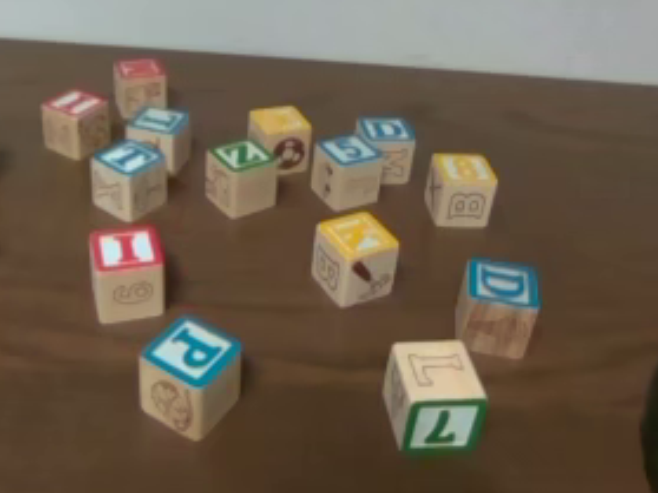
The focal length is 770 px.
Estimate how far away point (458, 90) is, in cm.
58.9
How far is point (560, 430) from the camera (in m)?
0.311
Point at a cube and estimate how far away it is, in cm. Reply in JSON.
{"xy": [194, 357], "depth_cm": 29.1}
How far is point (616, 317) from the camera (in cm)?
37.3
